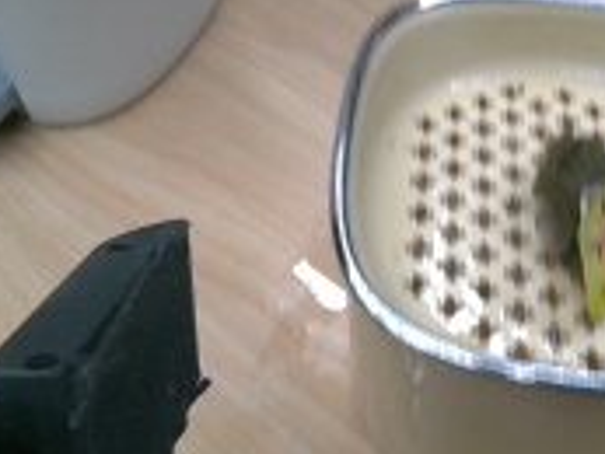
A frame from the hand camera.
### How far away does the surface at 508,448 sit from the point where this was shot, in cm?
about 19.4 centimetres

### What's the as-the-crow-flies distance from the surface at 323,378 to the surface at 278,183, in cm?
about 10.5 centimetres

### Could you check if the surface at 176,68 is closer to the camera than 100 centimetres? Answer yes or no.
yes

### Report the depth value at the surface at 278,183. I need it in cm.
about 36.7 centimetres

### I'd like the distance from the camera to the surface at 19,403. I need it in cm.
about 6.7 centimetres

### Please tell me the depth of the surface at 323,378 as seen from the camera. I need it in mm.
about 304 millimetres

